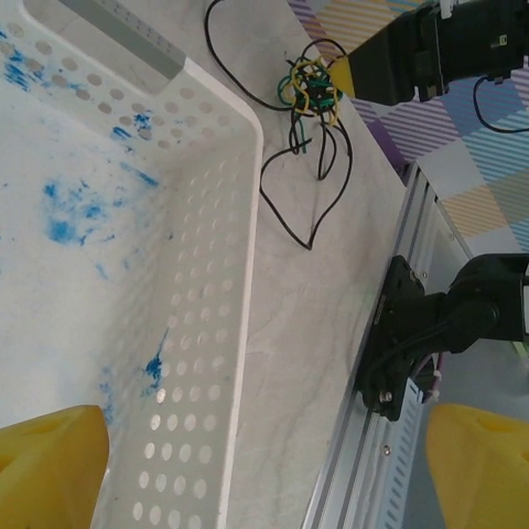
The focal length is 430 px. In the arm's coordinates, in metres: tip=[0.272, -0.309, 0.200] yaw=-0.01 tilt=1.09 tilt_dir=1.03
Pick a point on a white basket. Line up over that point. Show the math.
White basket: at (86, 203)
Going straight down, the gripper lands at: (12, 445)
Error right in the image ≈ 0.012 m
Error up in the image ≈ 0.141 m
Image right, in the arm's axes = (cos(yaw), sin(yaw)) = (cos(-0.01), sin(-0.01)) = (1.000, -0.010)
Image up, in the arm's axes = (-sin(yaw), cos(yaw)) = (0.010, 1.000)
Move = error right · image right + error up · image up = 0.012 · (1.000, -0.010) + 0.141 · (0.010, 1.000) = (0.013, 0.141) m
Goal = tip + move = (0.272, -0.309) + (0.013, 0.141) = (0.285, -0.168) m
Length of the move = √(0.013² + 0.141²) = 0.142 m
Lined up before the move (within 0.02 m)? 0.142 ≥ 0.02, so no
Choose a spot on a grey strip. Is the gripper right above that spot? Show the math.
Grey strip: at (108, 15)
Going straight down, the gripper lands at: (12, 445)
Error right in the image ≈ -0.022 m, after correcting for the viewing angle (in raw pixels, the point is right of the landing spot)
Error up in the image ≈ 0.202 m
Image right, in the arm's axes = (cos(yaw), sin(yaw)) = (cos(-0.01), sin(-0.01)) = (1.000, -0.010)
Image up, in the arm's axes = (-sin(yaw), cos(yaw)) = (0.010, 1.000)
Move = error right · image right + error up · image up = -0.022 · (1.000, -0.010) + 0.202 · (0.010, 1.000) = (-0.020, 0.202) m
Goal = tip + move = (0.272, -0.309) + (-0.020, 0.202) = (0.252, -0.107) m
Length of the move = √((-0.020)² + 0.202²) = 0.203 m
Lined up (within 0.02 m)? 0.203 ≥ 0.02, so no
